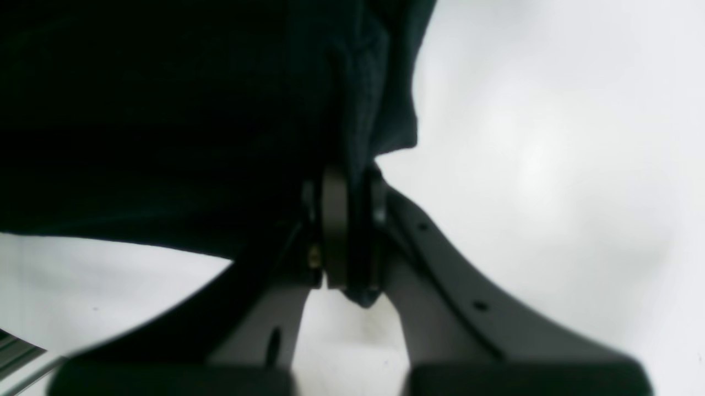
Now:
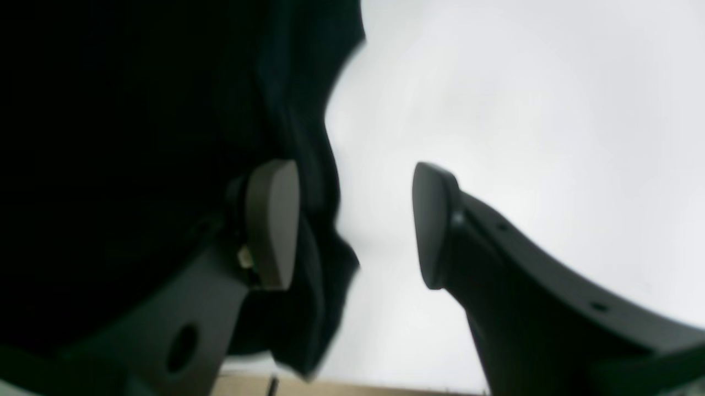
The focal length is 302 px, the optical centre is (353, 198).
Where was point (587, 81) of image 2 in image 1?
out of view
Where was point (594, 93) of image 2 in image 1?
out of view
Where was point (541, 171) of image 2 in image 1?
out of view
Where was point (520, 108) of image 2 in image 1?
out of view
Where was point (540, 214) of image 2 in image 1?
out of view
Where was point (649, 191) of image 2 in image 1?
out of view
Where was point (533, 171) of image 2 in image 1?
out of view
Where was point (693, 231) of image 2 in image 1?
out of view
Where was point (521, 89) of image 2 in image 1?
out of view
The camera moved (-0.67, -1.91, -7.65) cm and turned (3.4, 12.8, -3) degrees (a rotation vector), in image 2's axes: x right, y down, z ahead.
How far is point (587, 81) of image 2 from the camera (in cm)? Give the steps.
Match in image 1: out of view, so can't triangulate
Depth by eye ~ 21.7 cm
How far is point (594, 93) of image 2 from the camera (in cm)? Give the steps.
Match in image 1: out of view, so can't triangulate
Depth by eye ~ 21.9 cm
